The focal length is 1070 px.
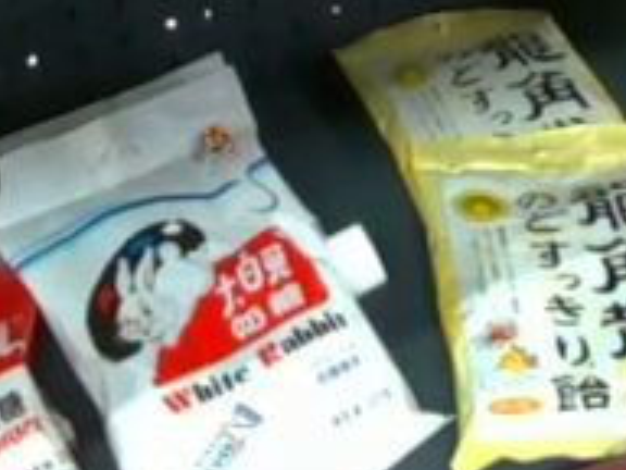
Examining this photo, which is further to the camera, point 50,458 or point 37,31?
point 37,31

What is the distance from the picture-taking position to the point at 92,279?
0.47 metres

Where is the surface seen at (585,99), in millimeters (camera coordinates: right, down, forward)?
(150, -73, 582)

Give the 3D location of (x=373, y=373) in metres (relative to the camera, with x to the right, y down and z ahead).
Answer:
(0.027, 0.061, 0.467)

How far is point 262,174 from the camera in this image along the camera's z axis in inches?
20.12

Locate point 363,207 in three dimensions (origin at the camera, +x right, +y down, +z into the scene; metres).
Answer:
(0.027, -0.014, 0.554)

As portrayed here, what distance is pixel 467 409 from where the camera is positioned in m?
0.46

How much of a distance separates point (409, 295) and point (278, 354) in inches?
3.32

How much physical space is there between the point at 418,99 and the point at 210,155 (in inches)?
5.11

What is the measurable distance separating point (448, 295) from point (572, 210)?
8.0 centimetres

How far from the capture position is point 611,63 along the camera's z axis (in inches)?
24.45

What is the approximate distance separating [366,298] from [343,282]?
0.03m

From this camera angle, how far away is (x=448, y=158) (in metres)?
0.56

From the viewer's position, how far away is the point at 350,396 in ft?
1.51

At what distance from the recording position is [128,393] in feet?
1.47

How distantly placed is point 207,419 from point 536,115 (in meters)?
0.25

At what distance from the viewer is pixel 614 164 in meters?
0.55

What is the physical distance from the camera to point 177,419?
1.462 ft

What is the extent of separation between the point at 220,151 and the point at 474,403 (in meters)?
0.17
